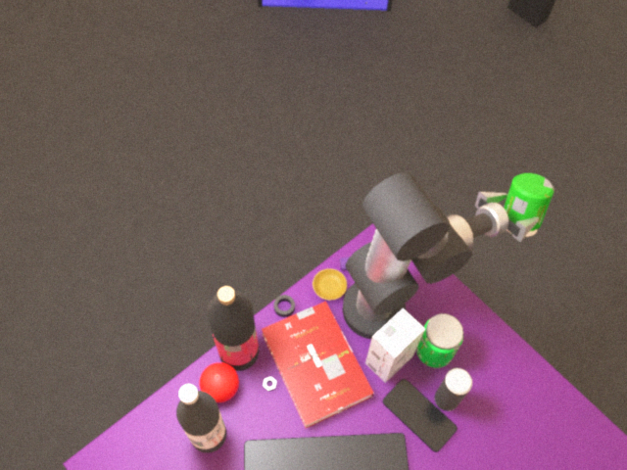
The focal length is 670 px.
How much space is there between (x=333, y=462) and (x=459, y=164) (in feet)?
5.218

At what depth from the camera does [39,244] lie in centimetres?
244.6

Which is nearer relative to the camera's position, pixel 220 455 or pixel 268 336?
pixel 220 455

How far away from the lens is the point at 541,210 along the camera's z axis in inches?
56.13

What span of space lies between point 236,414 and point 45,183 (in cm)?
155.9

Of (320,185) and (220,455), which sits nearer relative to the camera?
(220,455)

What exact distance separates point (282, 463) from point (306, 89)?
6.008 feet

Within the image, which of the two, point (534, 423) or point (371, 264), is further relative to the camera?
point (534, 423)

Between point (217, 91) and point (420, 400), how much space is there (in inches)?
70.99

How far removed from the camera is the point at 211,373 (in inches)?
54.48

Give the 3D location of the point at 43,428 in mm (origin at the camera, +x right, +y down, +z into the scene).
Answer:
(-855, 613, 2122)

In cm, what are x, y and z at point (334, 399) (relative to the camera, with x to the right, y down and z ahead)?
(4.4, 34.5, 140.6)

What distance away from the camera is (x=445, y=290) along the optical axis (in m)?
1.570

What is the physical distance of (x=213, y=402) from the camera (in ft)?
4.031

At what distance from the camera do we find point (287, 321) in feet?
4.886

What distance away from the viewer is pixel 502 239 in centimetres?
249.7

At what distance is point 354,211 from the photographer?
100.17 inches

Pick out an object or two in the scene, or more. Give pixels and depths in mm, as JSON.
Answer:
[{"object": "can", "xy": [453, 389], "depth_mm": 1317}, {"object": "box", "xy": [394, 345], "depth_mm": 1326}, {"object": "bottle", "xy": [201, 419], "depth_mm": 1199}, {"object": "book", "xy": [316, 364], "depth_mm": 1442}]
